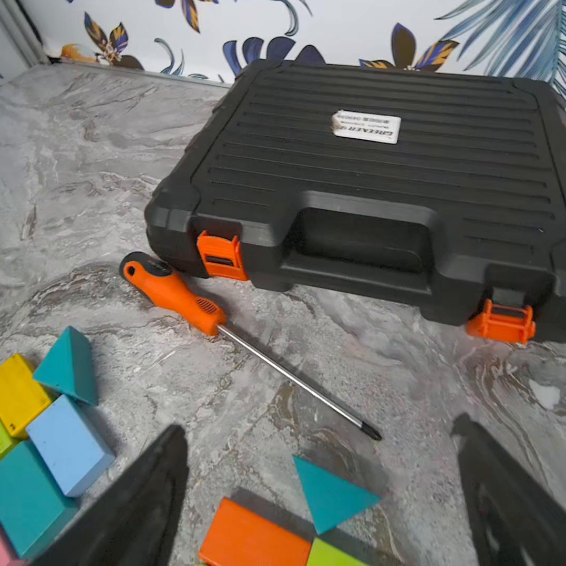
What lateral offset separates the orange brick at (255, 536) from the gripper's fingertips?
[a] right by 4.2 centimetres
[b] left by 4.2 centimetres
b

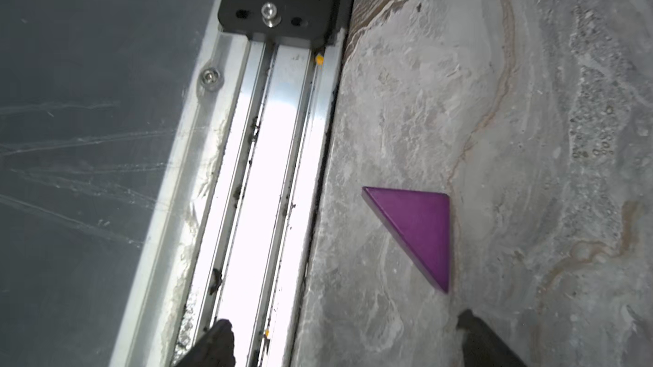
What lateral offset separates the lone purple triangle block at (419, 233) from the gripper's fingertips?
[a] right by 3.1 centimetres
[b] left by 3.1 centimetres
a

